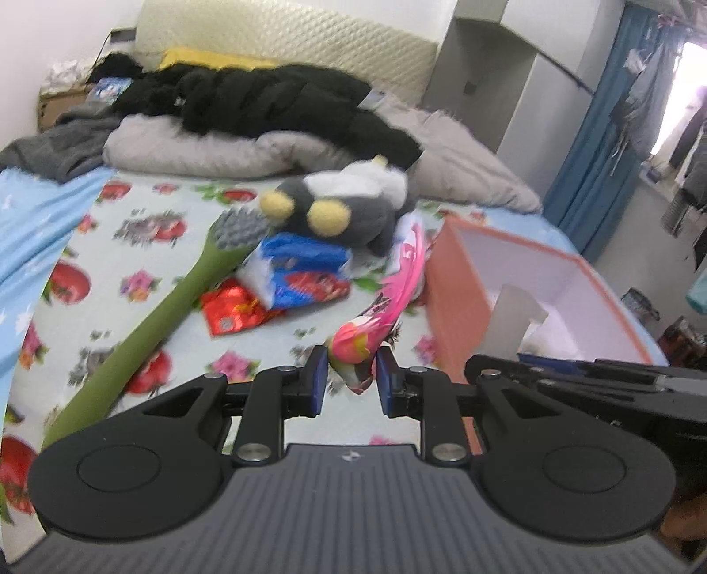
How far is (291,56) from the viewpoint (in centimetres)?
155.5

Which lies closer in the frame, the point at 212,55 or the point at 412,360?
the point at 412,360

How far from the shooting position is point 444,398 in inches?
3.37

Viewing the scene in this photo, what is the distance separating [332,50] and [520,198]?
4.568ft

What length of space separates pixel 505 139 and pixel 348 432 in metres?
2.102

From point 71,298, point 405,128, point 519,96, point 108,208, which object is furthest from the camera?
point 519,96

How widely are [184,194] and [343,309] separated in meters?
0.370

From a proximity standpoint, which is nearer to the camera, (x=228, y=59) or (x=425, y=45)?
(x=228, y=59)

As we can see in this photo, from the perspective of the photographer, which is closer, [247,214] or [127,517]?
[127,517]

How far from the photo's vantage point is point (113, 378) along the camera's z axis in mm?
244

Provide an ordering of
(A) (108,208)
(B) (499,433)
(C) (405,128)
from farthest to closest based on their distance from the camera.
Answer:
(C) (405,128) > (A) (108,208) > (B) (499,433)

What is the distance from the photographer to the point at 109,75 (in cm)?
108.7

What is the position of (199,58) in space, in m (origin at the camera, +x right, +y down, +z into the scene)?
(-0.797, -1.138, 1.303)

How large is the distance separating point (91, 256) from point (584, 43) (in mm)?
2658

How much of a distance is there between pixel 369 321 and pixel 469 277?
0.261 meters

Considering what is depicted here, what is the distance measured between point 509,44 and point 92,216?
2356mm

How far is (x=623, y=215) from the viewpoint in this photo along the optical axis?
71.25 inches

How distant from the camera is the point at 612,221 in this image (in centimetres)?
184.6

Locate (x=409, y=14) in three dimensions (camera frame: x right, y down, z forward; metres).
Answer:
(0.355, -1.639, 1.558)

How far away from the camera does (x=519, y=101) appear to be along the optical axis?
1.654m

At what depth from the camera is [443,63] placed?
180.7 cm

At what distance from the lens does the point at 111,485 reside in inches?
1.57

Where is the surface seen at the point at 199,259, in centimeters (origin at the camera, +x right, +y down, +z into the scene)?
(-20.0, -2.3, 40.0)
